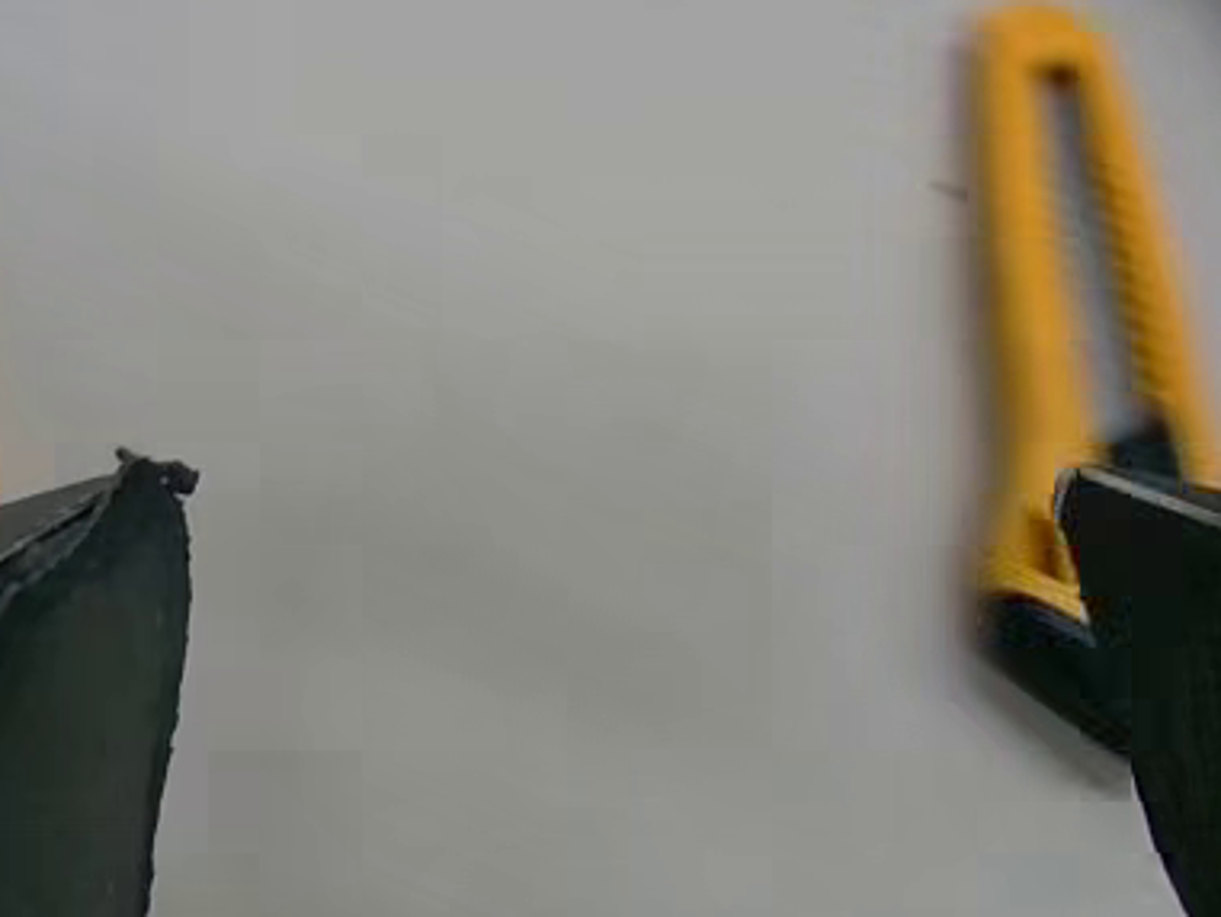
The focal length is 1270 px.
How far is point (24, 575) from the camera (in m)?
0.07
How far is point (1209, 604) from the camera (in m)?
0.08
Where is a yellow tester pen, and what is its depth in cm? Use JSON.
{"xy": [1091, 331], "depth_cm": 19.3}
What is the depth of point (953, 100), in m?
0.22
